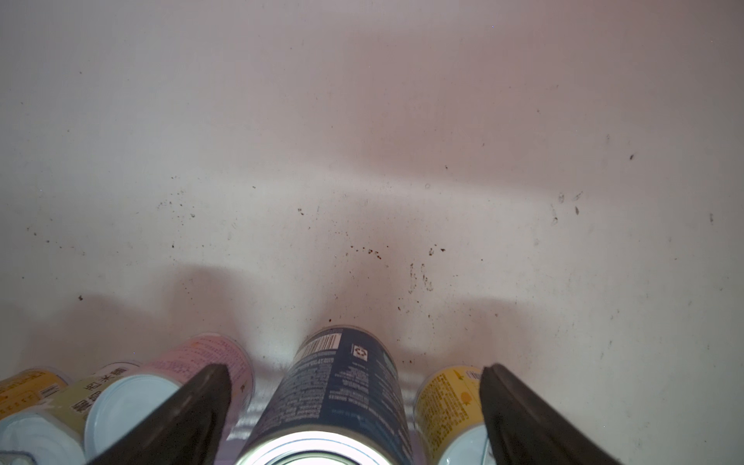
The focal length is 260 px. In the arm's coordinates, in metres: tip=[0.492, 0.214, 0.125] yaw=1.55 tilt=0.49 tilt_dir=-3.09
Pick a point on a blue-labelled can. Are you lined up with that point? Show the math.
Blue-labelled can: at (334, 386)
Spot straight below the gripper: (366, 304)
Gap right in the image ≈ -0.015 m
Gap up in the image ≈ -0.020 m
Image right, in the arm's axes = (cos(yaw), sin(yaw)) = (cos(1.55), sin(1.55)) = (0.021, 1.000)
Image up, in the arm's axes = (-sin(yaw), cos(yaw)) = (-1.000, 0.021)
Move = gap right * image right + gap up * image up = -0.015 * (0.021, 1.000) + (-0.020) * (-1.000, 0.021) = (0.020, -0.015) m
New position = tip + move = (0.492, 0.214) + (0.020, -0.015) = (0.512, 0.199) m
Length of the move = sqrt(0.020^2 + (-0.015)^2) = 0.025 m
Lined up (within 0.02 m)? 0.025 >= 0.02, so no
